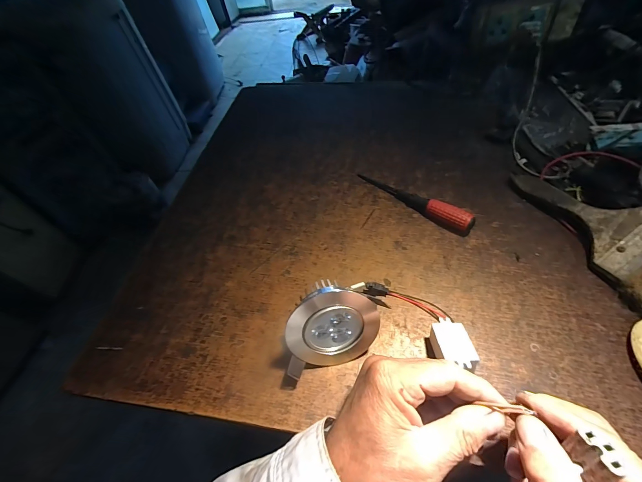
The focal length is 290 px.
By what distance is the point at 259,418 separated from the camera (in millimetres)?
258

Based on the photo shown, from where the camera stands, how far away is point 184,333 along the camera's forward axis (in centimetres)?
30.4

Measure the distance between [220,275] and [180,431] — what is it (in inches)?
38.72

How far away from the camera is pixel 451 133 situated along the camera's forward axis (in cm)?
47.5

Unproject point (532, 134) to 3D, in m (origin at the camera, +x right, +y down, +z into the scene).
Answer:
(0.329, -0.166, 0.459)

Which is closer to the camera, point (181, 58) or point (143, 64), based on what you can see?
point (143, 64)

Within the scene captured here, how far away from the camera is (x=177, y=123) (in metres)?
1.704

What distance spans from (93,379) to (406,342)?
0.301 meters

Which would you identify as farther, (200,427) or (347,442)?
(200,427)

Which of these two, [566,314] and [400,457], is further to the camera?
[566,314]

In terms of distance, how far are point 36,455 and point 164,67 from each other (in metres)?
1.743

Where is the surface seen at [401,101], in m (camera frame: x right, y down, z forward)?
(0.150, -0.261, 0.550)

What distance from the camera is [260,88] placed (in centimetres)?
65.0

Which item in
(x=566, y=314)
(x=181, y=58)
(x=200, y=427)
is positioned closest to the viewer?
(x=566, y=314)

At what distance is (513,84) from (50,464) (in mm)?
1583

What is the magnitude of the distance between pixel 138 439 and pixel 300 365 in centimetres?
105.0

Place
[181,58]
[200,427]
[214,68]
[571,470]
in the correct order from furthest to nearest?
[214,68] → [181,58] → [200,427] → [571,470]

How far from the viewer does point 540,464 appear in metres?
0.163

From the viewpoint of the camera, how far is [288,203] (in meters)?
0.412

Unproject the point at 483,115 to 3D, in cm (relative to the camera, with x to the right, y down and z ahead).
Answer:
(26.7, -20.6, 48.3)

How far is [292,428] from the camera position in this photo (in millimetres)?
253

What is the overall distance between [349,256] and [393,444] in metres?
0.202

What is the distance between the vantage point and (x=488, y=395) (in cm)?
19.5
